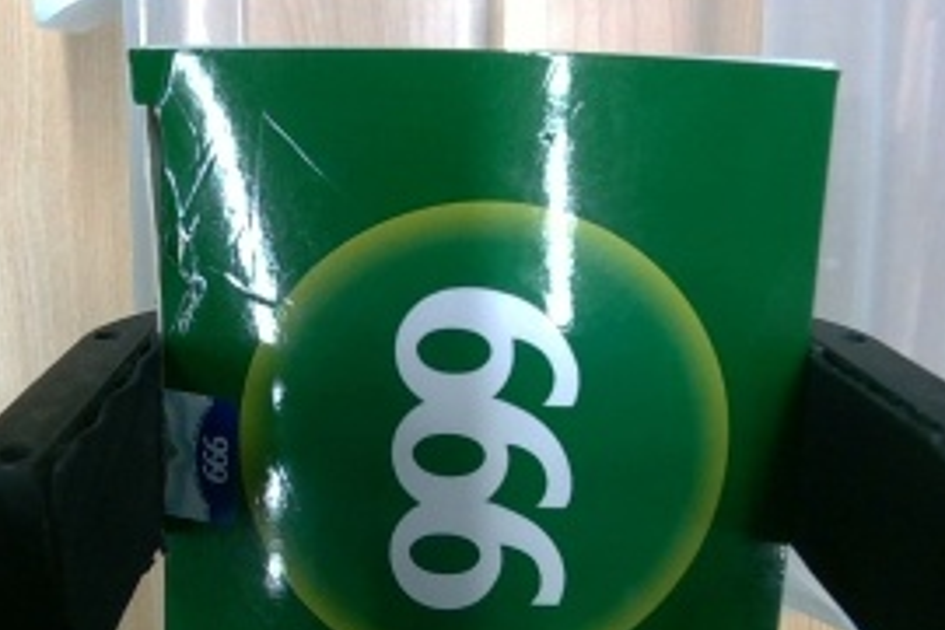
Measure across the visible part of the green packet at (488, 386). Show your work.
Real size ≈ 7.0 cm
Opposite edges: (169, 386), (796, 386)
Size in pixels = 796 − 169 = 627 px
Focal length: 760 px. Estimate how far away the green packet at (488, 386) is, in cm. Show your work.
Distance from the camera = focal length × real size ÷ size in pixels = 760 × 7.0 ÷ 627 = 8.5 cm
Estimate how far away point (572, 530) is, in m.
0.084
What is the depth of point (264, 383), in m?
0.083
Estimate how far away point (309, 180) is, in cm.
7.9
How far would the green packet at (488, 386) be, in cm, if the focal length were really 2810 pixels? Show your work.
Distance from the camera = focal length × real size ÷ size in pixels = 2810 × 7.0 ÷ 627 = 31.4 cm
